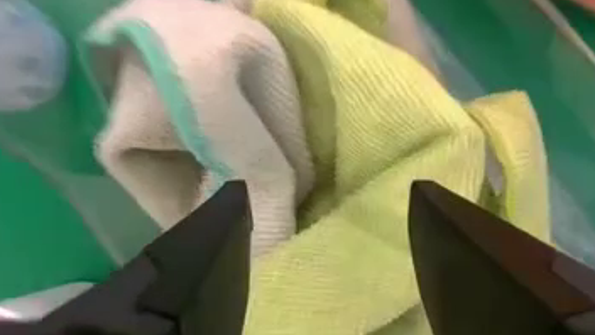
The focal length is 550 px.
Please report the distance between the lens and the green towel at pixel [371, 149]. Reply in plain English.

Close to 6.6 inches.

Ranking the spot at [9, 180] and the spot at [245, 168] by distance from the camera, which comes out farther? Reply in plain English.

My answer is the spot at [9, 180].

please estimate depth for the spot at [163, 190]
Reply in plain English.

About 7.7 inches.

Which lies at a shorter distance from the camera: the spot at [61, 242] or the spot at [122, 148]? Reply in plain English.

The spot at [122, 148], by the look of it.

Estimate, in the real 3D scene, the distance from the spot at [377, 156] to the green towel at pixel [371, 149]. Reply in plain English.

Looks like 0.1 inches.

